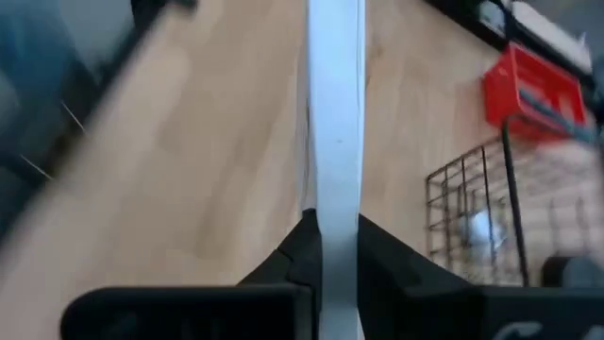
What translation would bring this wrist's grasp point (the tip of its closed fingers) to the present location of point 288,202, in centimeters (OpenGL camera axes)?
(-2.4, -1.0, -17.9)

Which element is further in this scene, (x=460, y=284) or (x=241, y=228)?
(x=241, y=228)

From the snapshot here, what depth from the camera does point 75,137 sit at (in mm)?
226

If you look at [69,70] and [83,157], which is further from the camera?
[83,157]

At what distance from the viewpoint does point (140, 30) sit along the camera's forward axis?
0.911 ft

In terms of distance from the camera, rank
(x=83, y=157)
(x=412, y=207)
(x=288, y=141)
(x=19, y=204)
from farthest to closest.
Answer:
(x=412, y=207)
(x=288, y=141)
(x=83, y=157)
(x=19, y=204)

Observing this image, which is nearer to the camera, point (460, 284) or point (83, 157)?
point (460, 284)

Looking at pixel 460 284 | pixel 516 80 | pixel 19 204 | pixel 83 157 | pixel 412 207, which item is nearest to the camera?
pixel 460 284

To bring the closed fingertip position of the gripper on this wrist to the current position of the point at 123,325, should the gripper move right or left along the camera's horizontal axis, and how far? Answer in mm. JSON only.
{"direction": "left", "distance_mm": 32}

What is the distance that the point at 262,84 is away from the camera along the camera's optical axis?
313 mm

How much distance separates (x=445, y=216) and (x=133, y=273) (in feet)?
1.072

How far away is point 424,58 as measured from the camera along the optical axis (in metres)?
0.431

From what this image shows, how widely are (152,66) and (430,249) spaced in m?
0.338

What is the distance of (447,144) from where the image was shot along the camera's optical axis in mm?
400

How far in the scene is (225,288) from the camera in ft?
0.119

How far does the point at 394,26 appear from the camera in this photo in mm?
425

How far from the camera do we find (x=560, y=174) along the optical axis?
48.8 cm

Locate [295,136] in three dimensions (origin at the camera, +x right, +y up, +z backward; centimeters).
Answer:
(-0.7, 3.6, -31.1)

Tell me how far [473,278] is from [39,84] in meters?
0.439

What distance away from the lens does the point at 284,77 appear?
0.327 meters

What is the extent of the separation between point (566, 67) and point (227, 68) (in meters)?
0.641

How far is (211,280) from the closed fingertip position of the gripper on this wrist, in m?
0.172

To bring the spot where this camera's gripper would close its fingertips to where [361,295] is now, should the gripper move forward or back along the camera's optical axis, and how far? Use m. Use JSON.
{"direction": "back", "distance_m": 0.026}

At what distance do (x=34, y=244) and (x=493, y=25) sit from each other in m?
0.634

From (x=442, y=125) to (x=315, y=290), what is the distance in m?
0.400

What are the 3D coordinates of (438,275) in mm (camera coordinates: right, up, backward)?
(28, -21, -62)

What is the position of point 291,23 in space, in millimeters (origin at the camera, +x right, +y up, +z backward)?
(-13, 171, -351)
